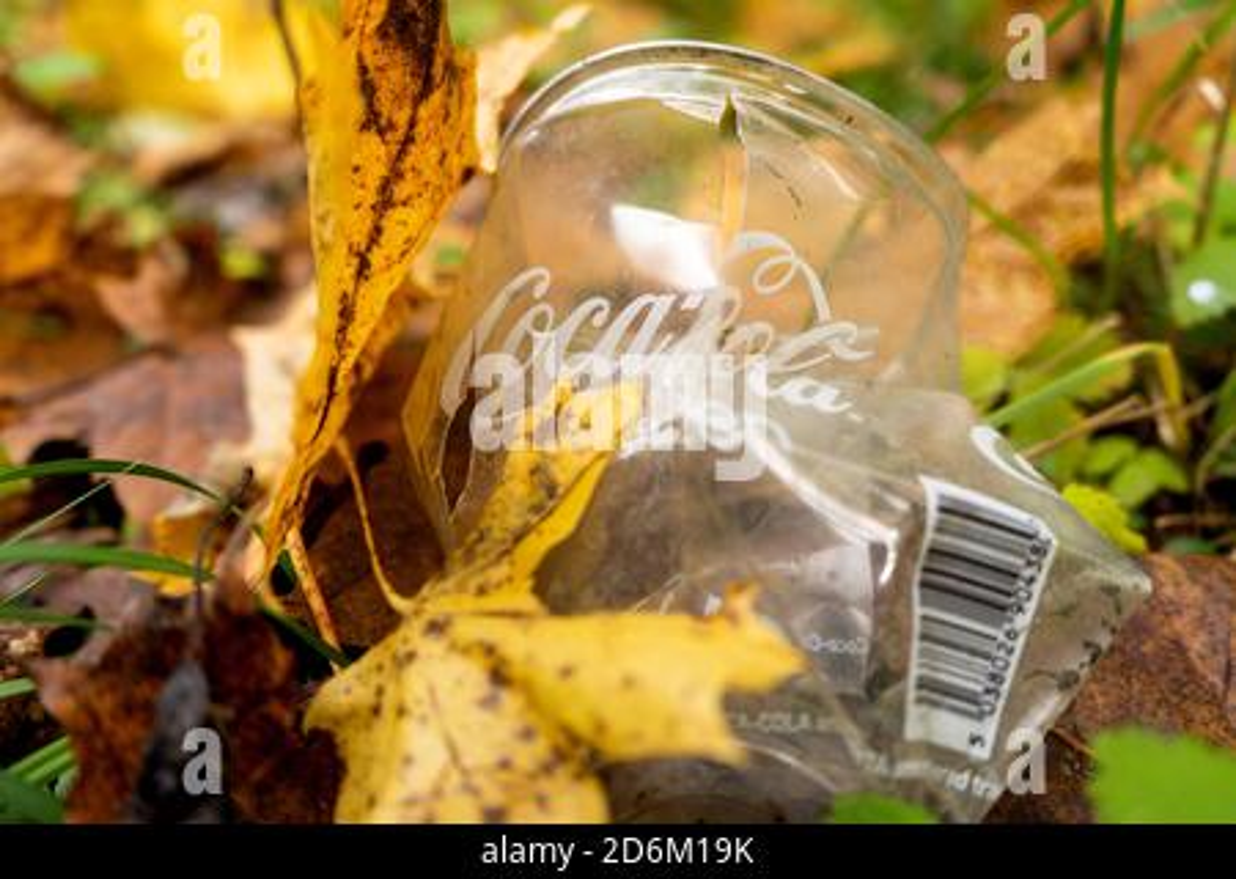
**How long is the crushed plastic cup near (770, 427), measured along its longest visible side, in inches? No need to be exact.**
4 inches

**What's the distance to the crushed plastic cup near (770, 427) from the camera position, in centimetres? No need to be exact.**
26 centimetres

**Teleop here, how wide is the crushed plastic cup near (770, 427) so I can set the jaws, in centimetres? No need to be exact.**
7 centimetres

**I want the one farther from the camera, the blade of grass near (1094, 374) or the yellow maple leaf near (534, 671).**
the blade of grass

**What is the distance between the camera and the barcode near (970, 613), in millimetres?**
255 millimetres

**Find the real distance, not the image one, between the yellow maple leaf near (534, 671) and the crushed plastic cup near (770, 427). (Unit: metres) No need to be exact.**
0.05 metres

